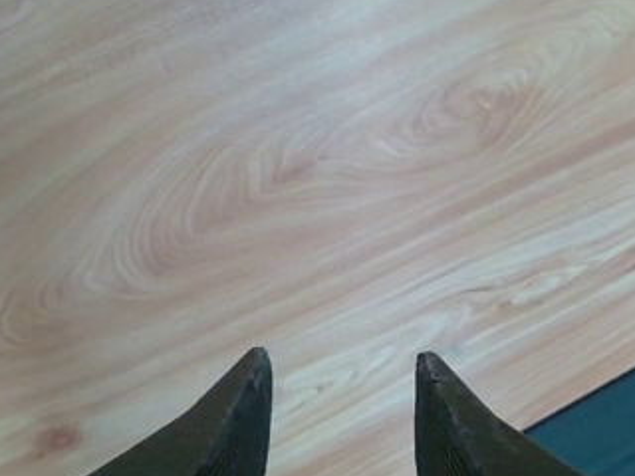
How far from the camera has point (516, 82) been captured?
0.287 meters

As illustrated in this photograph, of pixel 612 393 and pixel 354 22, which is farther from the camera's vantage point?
pixel 612 393

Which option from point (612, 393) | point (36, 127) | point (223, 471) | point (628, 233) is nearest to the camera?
point (223, 471)

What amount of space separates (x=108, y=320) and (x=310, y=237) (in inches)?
3.01

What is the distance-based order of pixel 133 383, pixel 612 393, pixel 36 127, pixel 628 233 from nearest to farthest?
pixel 36 127
pixel 133 383
pixel 628 233
pixel 612 393

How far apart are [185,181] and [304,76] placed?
0.172 ft

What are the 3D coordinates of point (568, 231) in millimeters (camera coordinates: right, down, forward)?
(106, -3, 324)

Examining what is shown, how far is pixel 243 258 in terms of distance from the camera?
276mm

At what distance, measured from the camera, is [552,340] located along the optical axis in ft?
1.136

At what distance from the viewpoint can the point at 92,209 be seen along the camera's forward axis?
0.822 ft

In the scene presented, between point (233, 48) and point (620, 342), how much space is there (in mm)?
234

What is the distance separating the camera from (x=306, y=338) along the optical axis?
29.9 cm

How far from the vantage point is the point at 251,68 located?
0.251 m

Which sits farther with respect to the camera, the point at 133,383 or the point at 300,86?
the point at 133,383

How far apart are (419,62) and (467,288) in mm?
98

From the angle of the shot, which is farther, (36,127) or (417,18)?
(417,18)

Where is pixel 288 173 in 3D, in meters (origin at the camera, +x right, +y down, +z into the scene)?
(-0.010, -0.022, 0.270)

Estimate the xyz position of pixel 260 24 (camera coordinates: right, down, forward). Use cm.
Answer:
(-1.8, -6.7, 24.6)

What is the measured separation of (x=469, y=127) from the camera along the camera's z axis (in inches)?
11.33

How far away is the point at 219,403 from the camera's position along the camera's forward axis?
114mm

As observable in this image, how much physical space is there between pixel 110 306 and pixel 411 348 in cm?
12.4

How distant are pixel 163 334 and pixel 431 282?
107 millimetres

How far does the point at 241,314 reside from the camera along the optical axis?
0.934 feet
